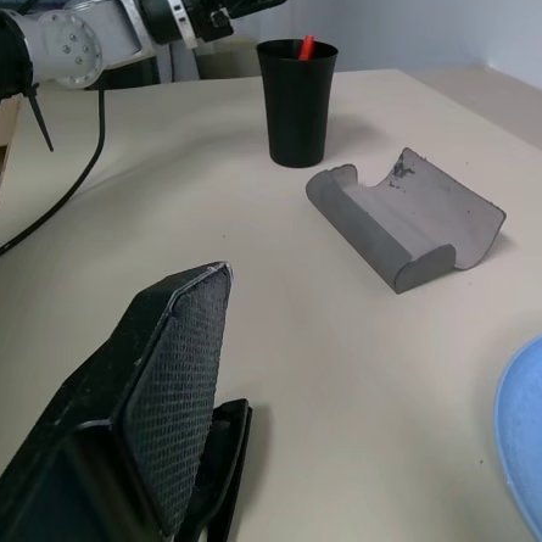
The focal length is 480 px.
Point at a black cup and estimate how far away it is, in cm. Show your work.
Location: (286, 121)
Edges: (286, 165), (298, 40)
Apparent size = sqrt((298 - 286)^2 + (165 - 40)^2) = 126 px
True size: about 13.6 cm
Depth = focal length * true size / apparent size = 480 * 13.6 / 126 = 51.8 cm
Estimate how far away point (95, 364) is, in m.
0.062
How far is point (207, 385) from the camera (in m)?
0.084
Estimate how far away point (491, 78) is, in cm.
89.3
